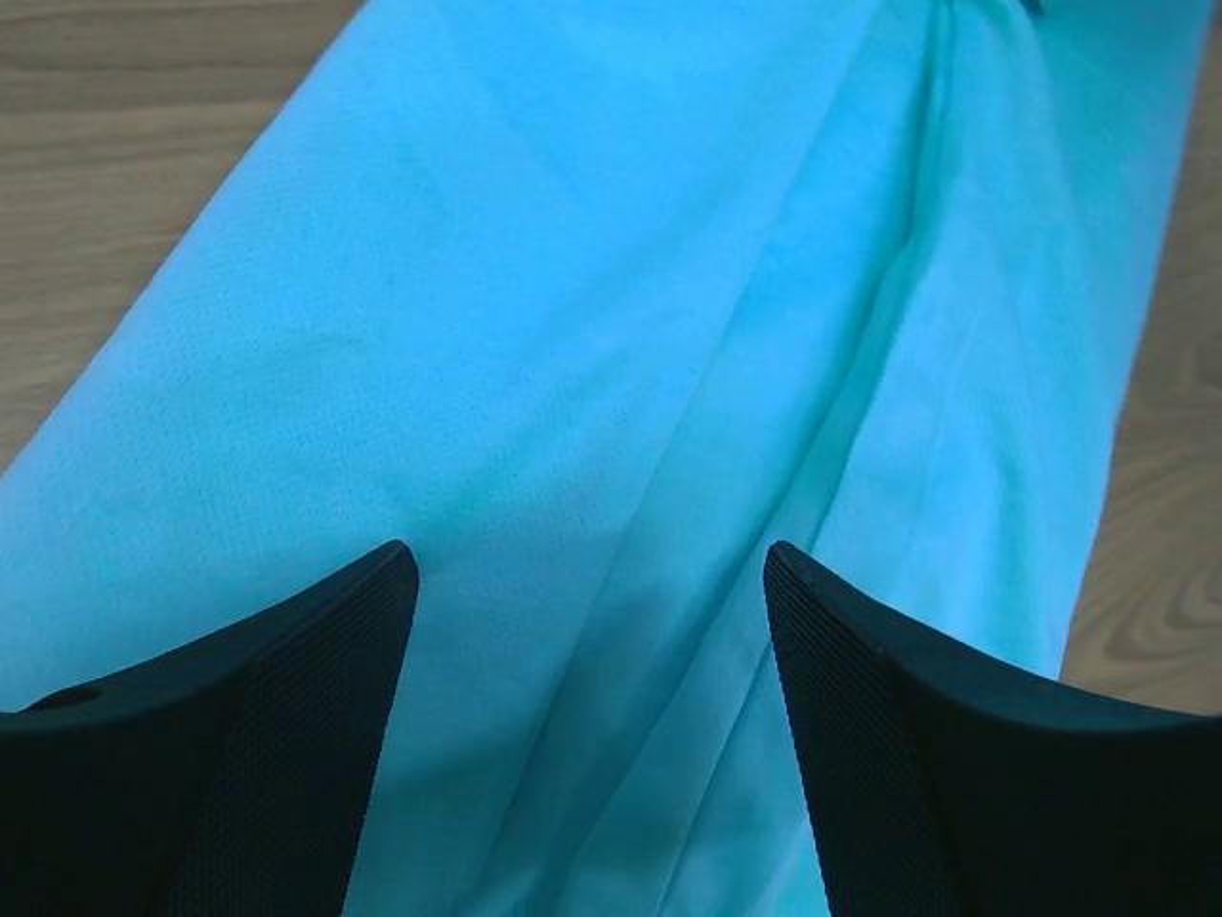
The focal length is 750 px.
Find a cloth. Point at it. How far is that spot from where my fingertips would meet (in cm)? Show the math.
Where the fingertips would meet: pixel (583, 562), depth ≈ 14.9 cm
Cloth: pixel (587, 300), depth ≈ 16.8 cm
Forward = object depth - fingertip depth = 16.8 - 14.9 = 1.9 cm
Right of the fingertips ≈ 0.0 cm
Down from the fingertips ≈ -5.6 cm
Distance = √(forward² + right² + down²) = √(1.9² + 0.0² + (-5.6)²) = 5.9 cm
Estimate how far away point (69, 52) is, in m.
0.146
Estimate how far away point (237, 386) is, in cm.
14.1
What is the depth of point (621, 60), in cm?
17.9
